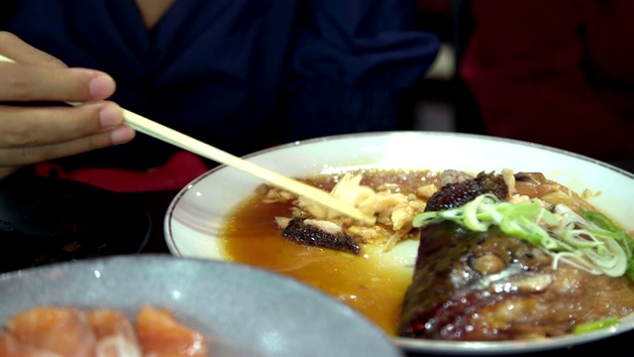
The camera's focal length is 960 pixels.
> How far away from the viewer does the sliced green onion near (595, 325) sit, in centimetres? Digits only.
51.5
